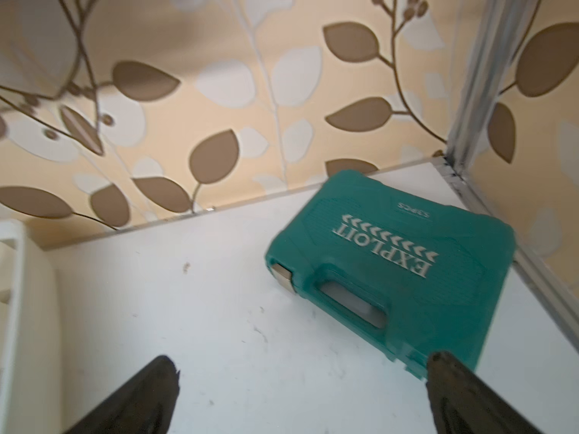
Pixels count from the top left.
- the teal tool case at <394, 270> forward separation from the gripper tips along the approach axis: 17 centimeters.
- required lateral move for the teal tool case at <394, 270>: Right.
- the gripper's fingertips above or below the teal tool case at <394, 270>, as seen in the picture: Below.
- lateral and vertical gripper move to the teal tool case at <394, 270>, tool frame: 10 centimeters to the right, then 8 centimeters down.
